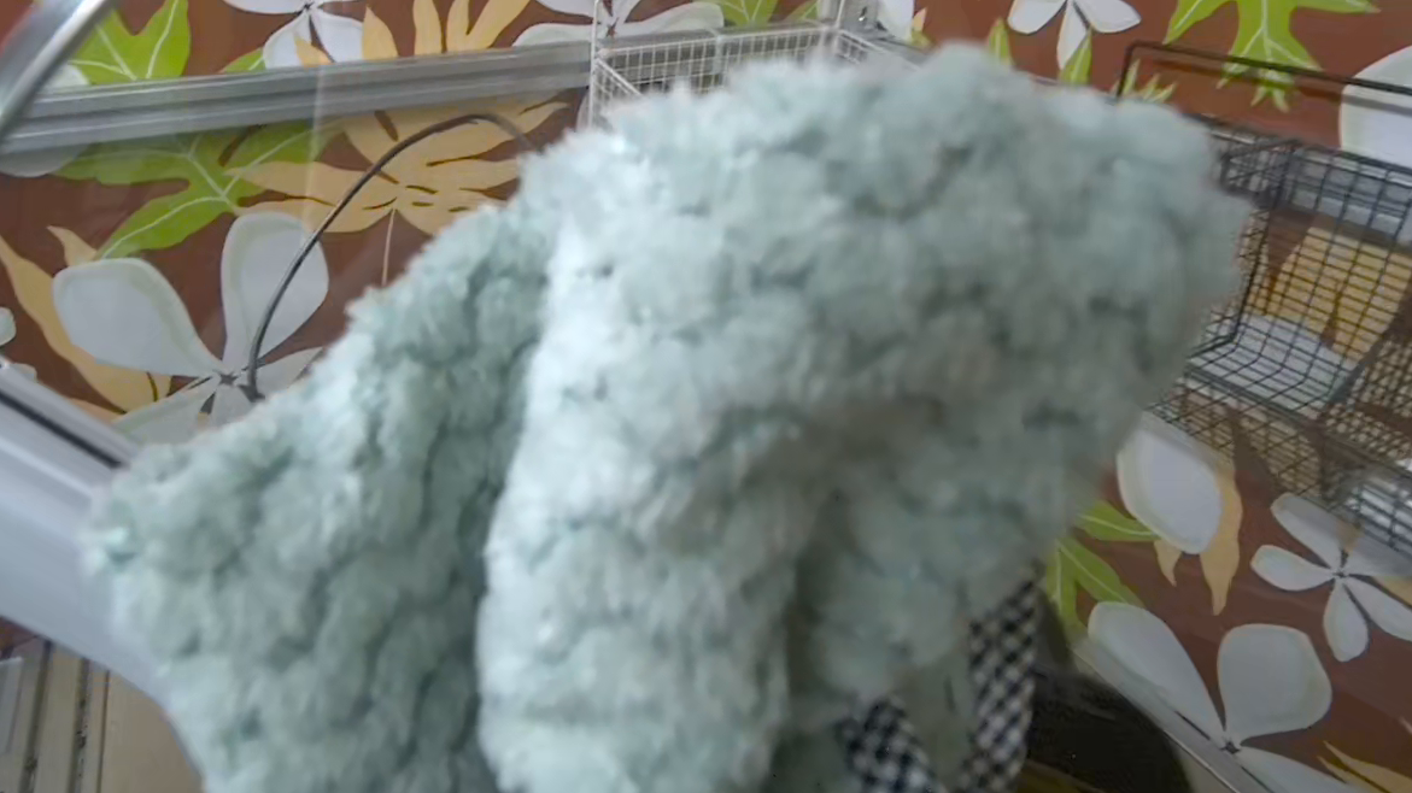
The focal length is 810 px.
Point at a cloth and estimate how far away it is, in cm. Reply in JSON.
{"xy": [728, 409], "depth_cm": 6.3}
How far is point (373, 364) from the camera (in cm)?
6.9
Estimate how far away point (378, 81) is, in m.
0.592
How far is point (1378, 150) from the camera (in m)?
0.458
